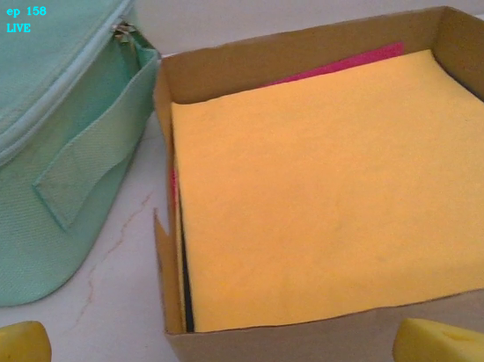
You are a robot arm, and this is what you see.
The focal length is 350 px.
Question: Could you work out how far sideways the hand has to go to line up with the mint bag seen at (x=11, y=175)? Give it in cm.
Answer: left by 8.9

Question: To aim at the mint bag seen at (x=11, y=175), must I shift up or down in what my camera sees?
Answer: up

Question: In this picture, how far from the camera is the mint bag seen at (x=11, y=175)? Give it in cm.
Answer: 14.8

